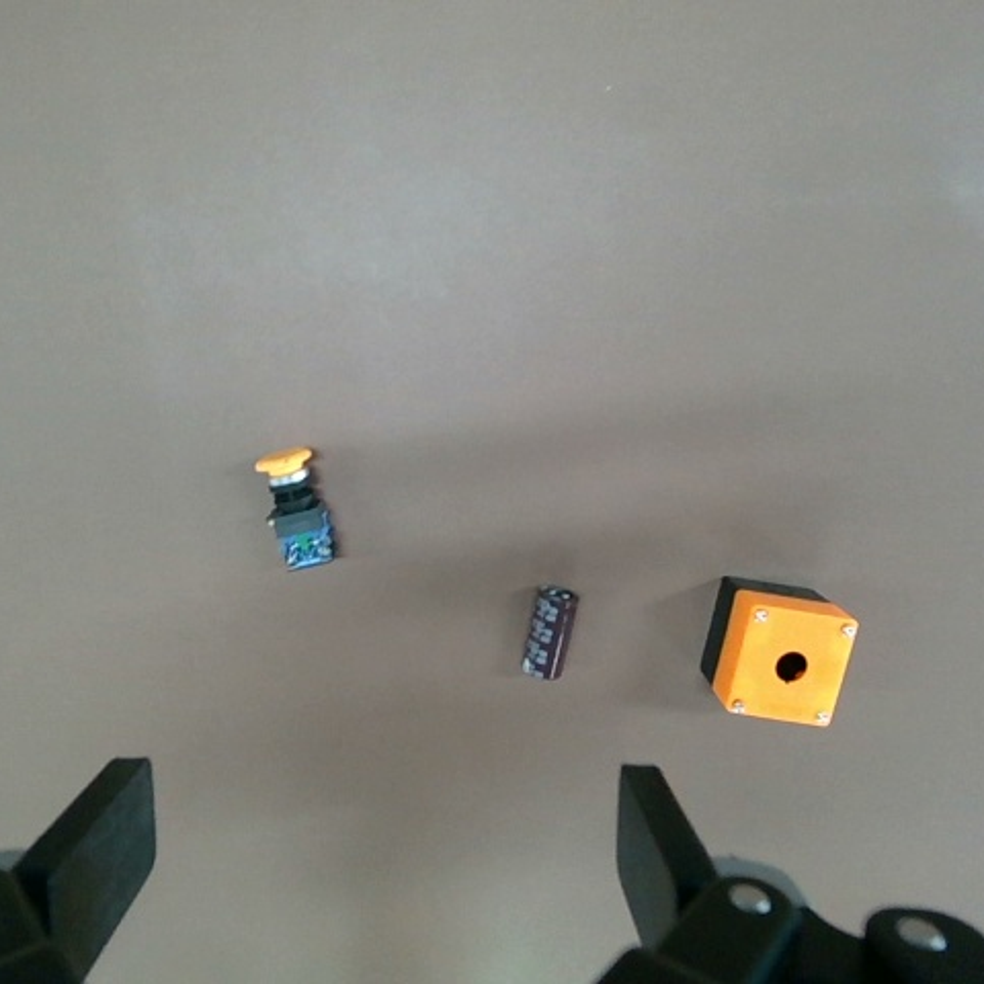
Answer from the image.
[request] In the eye-in-hand camera, how far vertically is the button at (294, 513) from the gripper's approach line?
[reply] Jog 0.3 cm up.
[request] Given the gripper's current pointing direction, how far ahead of the fingertips is the button at (294, 513)?
[reply] Around 38.2 cm to go.
[request] which way to nudge the arm for the button at (294, 513), left or right
[reply] Looks like left.
